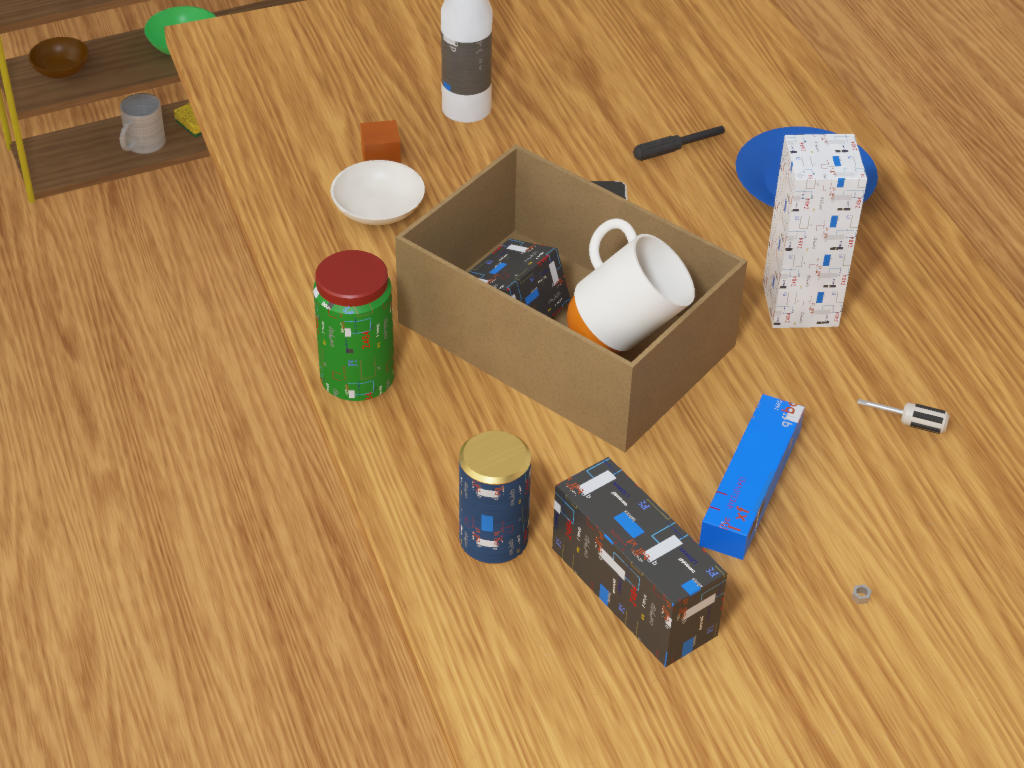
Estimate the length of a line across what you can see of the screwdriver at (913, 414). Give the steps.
True span: about 9.3 cm
Endpoints: (857, 401), (947, 423)
Apparent span = sqrt((947 - 857)^2 + (423 - 401)^2) = 93 px
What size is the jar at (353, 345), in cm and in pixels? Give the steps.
True span: about 15.7 cm
Endpoints: (350, 250), (356, 400)
Apparent span = sqrt((356 - 350)^2 + (400 - 250)^2) = 150 px
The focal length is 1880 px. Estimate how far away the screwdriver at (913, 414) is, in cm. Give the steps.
Distance from the camera = focal length * true span / apparent span = 1880 * 9.3 / 93 = 188.0 cm
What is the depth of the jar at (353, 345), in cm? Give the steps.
Distance from the camera = focal length * true span / apparent span = 1880 * 15.7 / 150 = 196.8 cm
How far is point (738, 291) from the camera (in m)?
1.932
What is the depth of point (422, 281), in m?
1.942
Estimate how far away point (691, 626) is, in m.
1.681
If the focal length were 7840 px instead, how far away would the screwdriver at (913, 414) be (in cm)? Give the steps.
Distance from the camera = focal length * true span / apparent span = 7840 * 9.3 / 93 = 784.0 cm
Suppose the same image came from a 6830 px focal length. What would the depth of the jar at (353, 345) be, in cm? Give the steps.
Distance from the camera = focal length * true span / apparent span = 6830 * 15.7 / 150 = 714.9 cm
